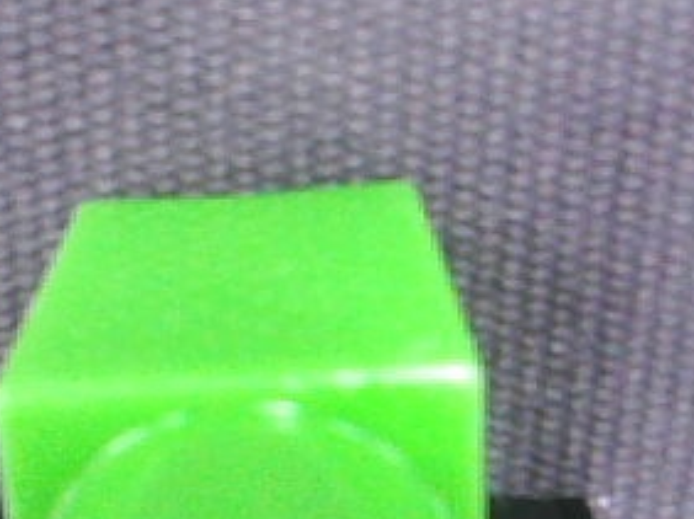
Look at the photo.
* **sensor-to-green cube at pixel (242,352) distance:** 8.1 centimetres
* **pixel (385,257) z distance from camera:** 9.4 centimetres
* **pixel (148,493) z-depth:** 7.6 centimetres
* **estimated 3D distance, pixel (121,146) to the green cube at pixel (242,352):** 3.8 centimetres
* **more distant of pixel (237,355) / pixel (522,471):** pixel (522,471)
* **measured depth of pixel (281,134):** 11.2 centimetres
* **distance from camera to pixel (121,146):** 11.2 centimetres
